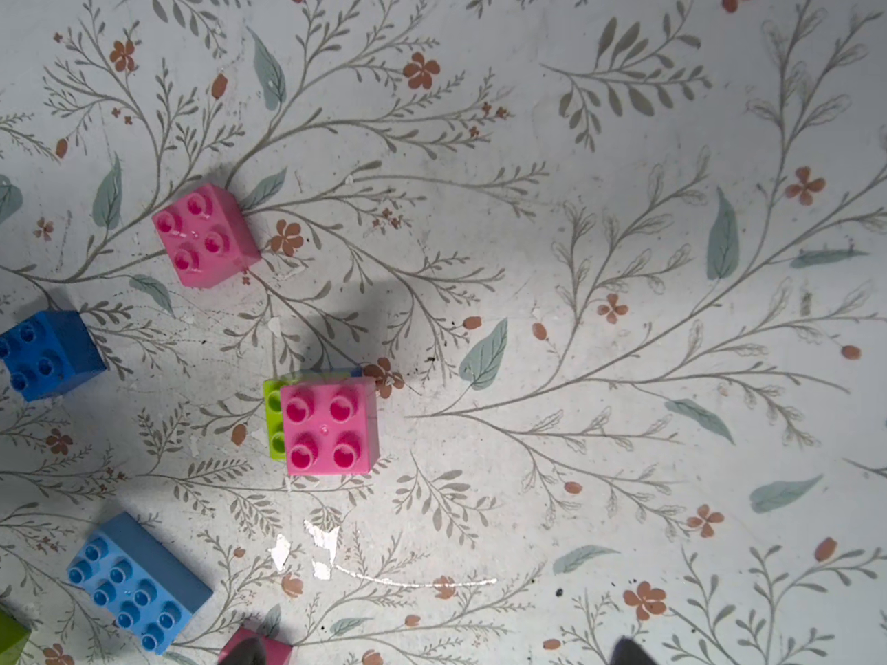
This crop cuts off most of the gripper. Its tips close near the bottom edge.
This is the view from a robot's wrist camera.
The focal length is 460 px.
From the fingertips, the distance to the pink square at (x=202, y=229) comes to 193 millimetres.
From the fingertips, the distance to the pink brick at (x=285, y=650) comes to 192 millimetres.
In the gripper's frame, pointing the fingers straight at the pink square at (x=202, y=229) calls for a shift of 107 millimetres to the left and 60 millimetres up.
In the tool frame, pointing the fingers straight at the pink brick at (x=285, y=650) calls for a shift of 87 millimetres to the left and 137 millimetres down.
